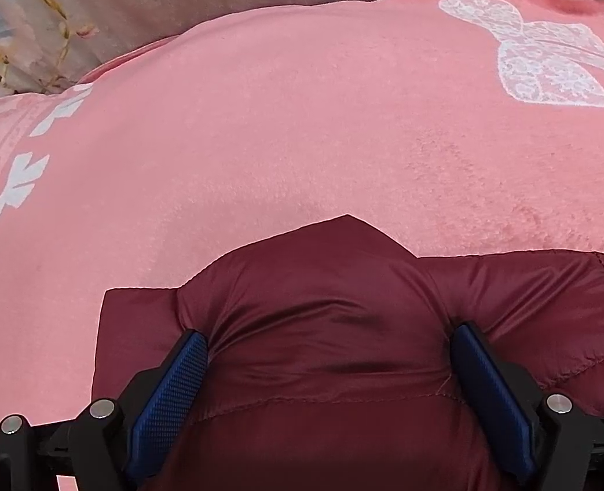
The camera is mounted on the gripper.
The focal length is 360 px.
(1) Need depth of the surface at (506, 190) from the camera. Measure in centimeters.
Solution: ~17.1 centimeters
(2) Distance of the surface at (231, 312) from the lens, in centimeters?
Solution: ~11.5 centimeters
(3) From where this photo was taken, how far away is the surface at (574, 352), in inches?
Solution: ~3.4 inches
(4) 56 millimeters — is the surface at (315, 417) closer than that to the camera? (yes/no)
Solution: no
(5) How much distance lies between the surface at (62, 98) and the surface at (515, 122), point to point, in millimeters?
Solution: ~607 millimeters
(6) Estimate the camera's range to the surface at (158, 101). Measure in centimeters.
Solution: ~32.5 centimeters
